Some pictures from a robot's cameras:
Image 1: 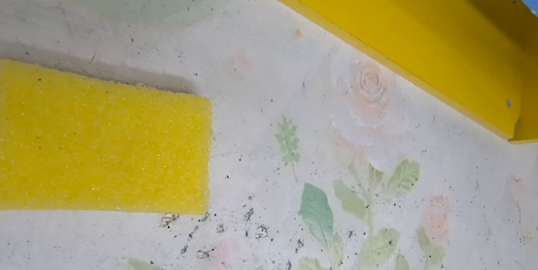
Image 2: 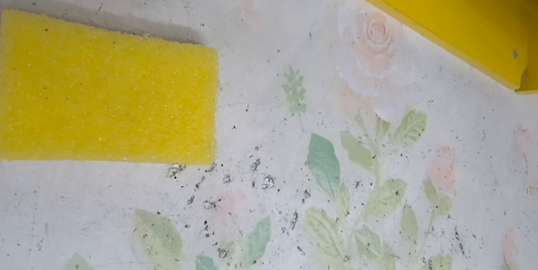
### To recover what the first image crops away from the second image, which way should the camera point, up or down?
down

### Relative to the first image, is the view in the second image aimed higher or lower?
lower

